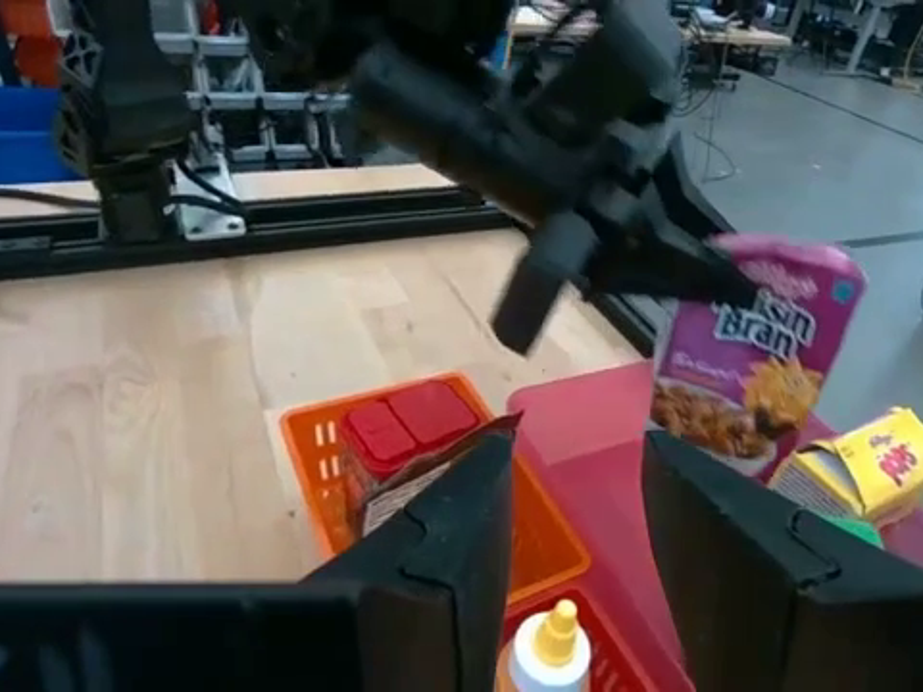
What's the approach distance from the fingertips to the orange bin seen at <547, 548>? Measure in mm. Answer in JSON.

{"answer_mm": 161}

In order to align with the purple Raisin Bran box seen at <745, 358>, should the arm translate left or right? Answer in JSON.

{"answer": "right"}

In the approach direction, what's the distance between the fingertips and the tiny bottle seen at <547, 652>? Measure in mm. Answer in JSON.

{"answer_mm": 63}

